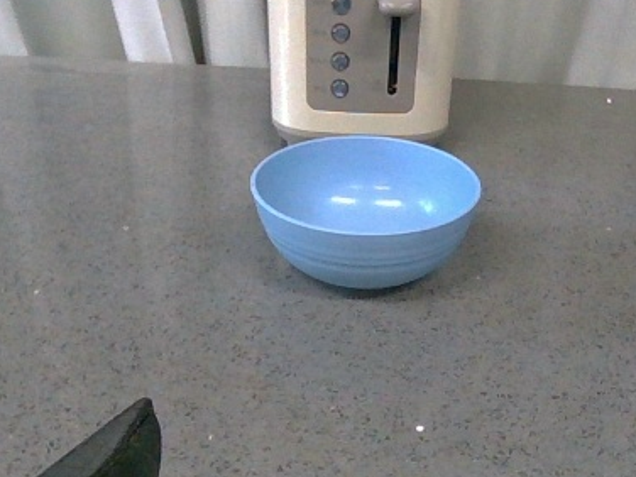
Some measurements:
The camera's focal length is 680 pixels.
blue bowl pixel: column 366, row 212
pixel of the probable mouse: Can't see any probable mouse.
